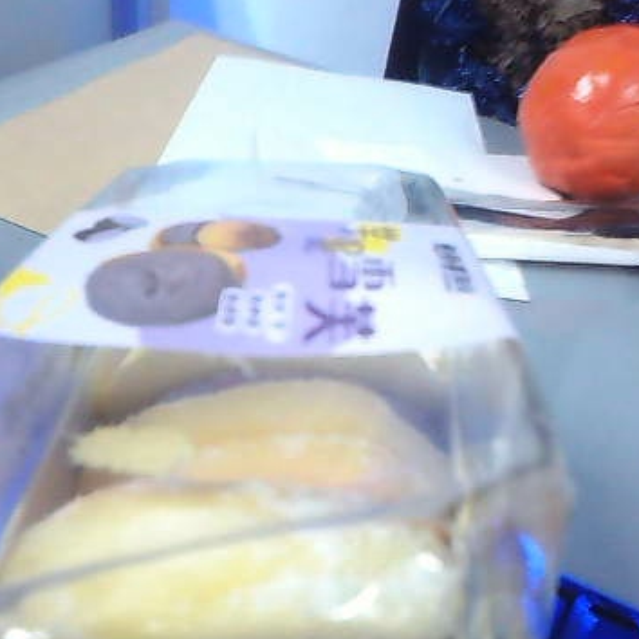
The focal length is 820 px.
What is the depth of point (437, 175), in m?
0.388
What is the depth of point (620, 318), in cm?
31.8
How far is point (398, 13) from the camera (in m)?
0.600
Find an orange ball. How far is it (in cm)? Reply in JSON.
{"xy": [609, 111], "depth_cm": 34.9}
